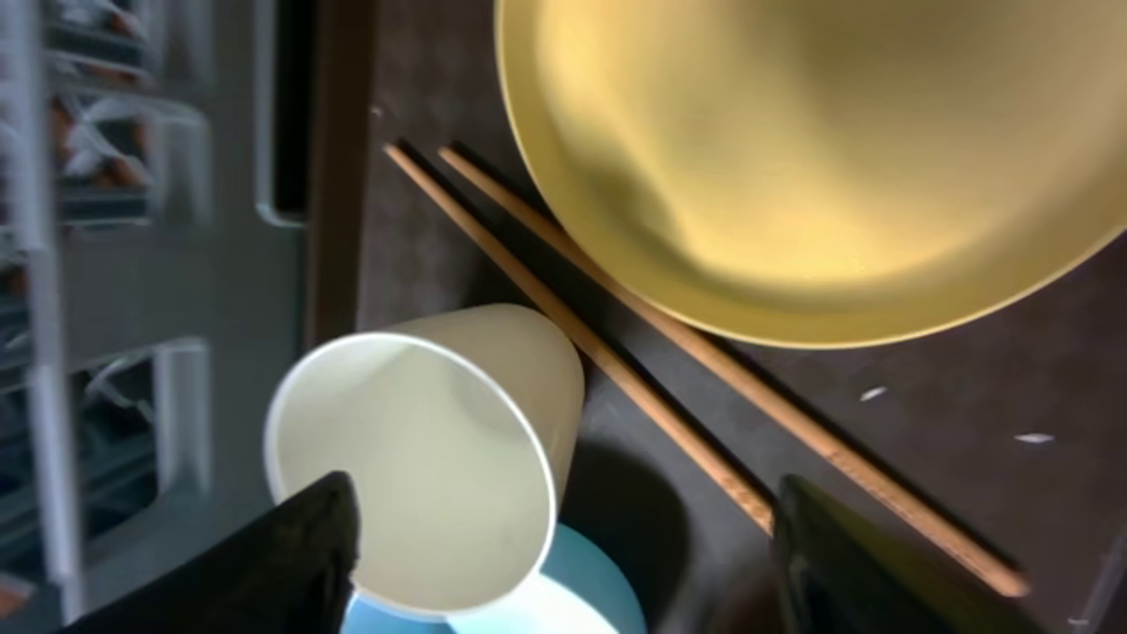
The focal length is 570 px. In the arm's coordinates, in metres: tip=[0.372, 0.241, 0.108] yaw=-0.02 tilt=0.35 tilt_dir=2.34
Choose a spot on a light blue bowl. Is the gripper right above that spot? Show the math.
Light blue bowl: pixel (581, 569)
Where the gripper would land: (639, 355)
Offset right in the picture ≈ -0.014 m
Offset up in the picture ≈ -0.069 m
Picture right, in the arm's axes = (cos(yaw), sin(yaw)) = (cos(-0.02), sin(-0.02)) = (1.000, -0.020)
Picture up, in the arm's axes = (-sin(yaw), cos(yaw)) = (0.020, 1.000)
Move = offset right * picture right + offset up * picture up = -0.014 * (1.000, -0.020) + (-0.069) * (0.020, 1.000) = (-0.015, -0.069) m
New position = tip + move = (0.372, 0.241) + (-0.015, -0.069) = (0.357, 0.172) m
Distance to move = sqrt((-0.015)^2 + (-0.069)^2) = 0.071 m
Lined up (within 0.02 m)? 0.071 >= 0.02, so no
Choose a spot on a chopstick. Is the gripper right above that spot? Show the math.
Chopstick: pixel (925, 520)
Where the gripper would land: (639, 355)
Offset right in the picture ≈ 0.096 m
Offset up in the picture ≈ -0.049 m
Picture right, in the arm's axes = (cos(yaw), sin(yaw)) = (cos(-0.02), sin(-0.02)) = (1.000, -0.020)
Picture up, in the arm's axes = (-sin(yaw), cos(yaw)) = (0.020, 1.000)
Move = offset right * picture right + offset up * picture up = 0.096 * (1.000, -0.020) + (-0.049) * (0.020, 1.000) = (0.095, -0.051) m
New position = tip + move = (0.372, 0.241) + (0.095, -0.051) = (0.467, 0.190) m
Distance to move = sqrt(0.095^2 + (-0.051)^2) = 0.108 m
Lined up (within 0.02 m)? 0.108 >= 0.02, so no
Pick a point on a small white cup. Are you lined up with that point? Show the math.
Small white cup: pixel (428, 405)
Where the gripper would land: (639, 355)
Offset right in the picture ≈ -0.071 m
Offset up in the picture ≈ -0.017 m
Picture right, in the arm's axes = (cos(yaw), sin(yaw)) = (cos(-0.02), sin(-0.02)) = (1.000, -0.020)
Picture up, in the arm's axes = (-sin(yaw), cos(yaw)) = (0.020, 1.000)
Move = offset right * picture right + offset up * picture up = -0.071 * (1.000, -0.020) + (-0.017) * (0.020, 1.000) = (-0.071, -0.016) m
New position = tip + move = (0.372, 0.241) + (-0.071, -0.016) = (0.301, 0.225) m
Distance to move = sqrt((-0.071)^2 + (-0.016)^2) = 0.073 m
Lined up (within 0.02 m)? 0.073 >= 0.02, so no
